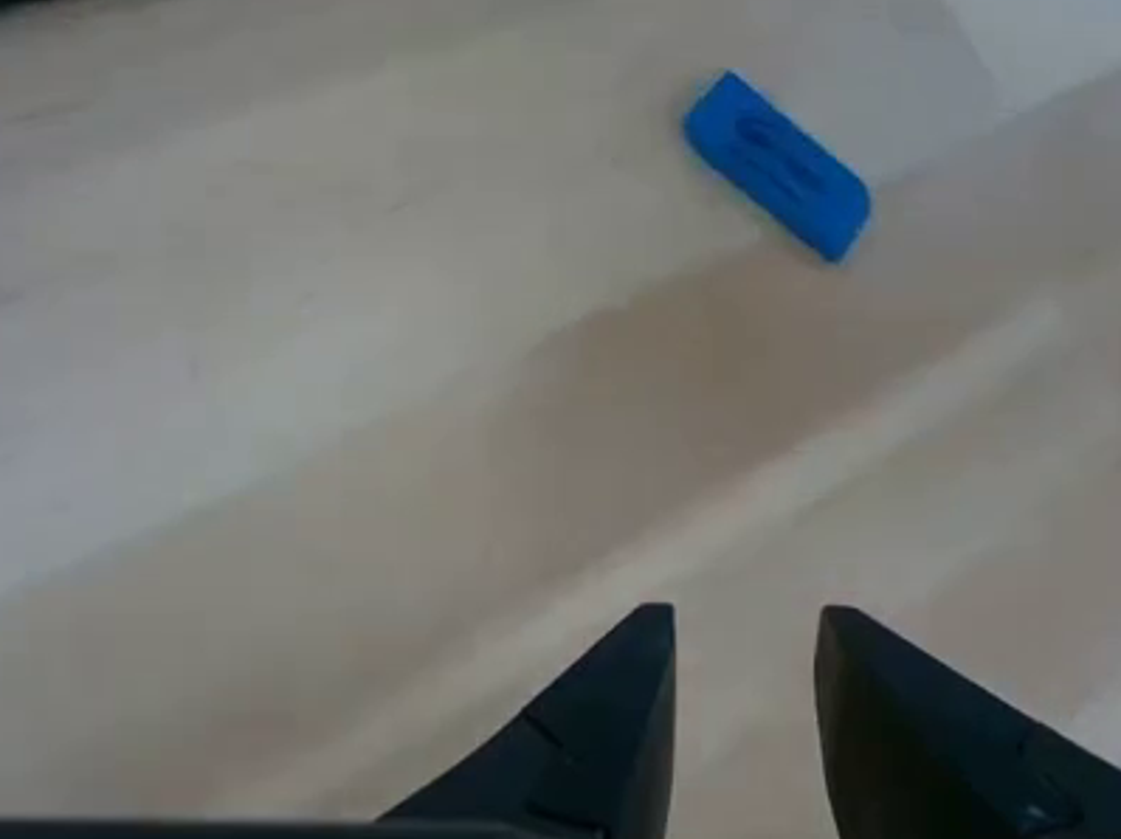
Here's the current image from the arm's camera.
Q: Work out how long the blue eraser is.
A: about 49 millimeters
Q: What's the z-distance of the blue eraser from the camera?
A: about 214 millimeters
